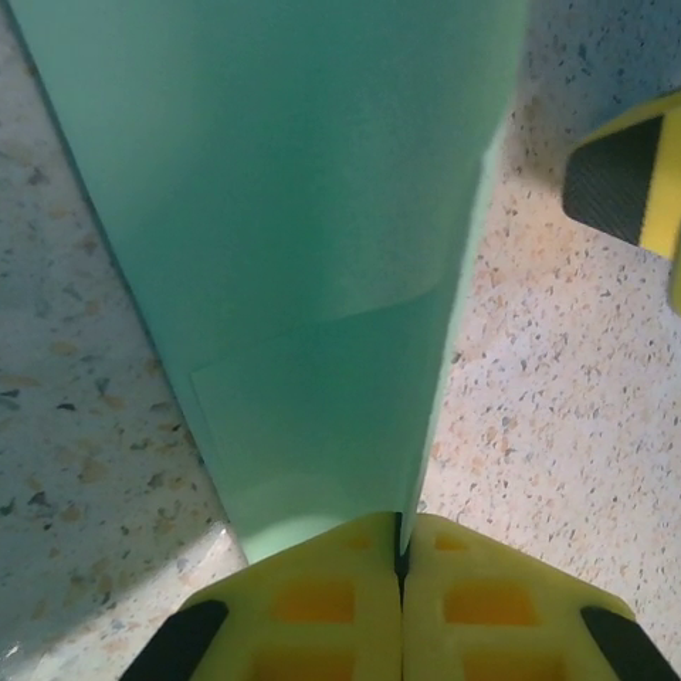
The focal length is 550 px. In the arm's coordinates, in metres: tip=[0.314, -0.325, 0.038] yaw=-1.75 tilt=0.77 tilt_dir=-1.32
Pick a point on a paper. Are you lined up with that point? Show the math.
Paper: at (297, 213)
Going straight down, the gripper lands at: (325, 494)
Offset right in the image ≈ -0.004 m
Offset up in the image ≈ 0.055 m
Image right, in the arm's axes = (cos(yaw), sin(yaw)) = (cos(-1.75), sin(-1.75)) = (-0.178, -0.984)
Image up, in the arm's axes = (-sin(yaw), cos(yaw)) = (0.984, -0.178)
Move = offset right · image right + offset up · image up = -0.004 · (-0.178, -0.984) + 0.055 · (0.984, -0.178) = (0.055, -0.006) m
Target = tip + move = (0.314, -0.325) + (0.055, -0.006) = (0.369, -0.331) m
Length of the move = √(0.055² + (-0.006)²) = 0.055 m
Lined up (within 0.02 m)? 0.055 ≥ 0.02, so no
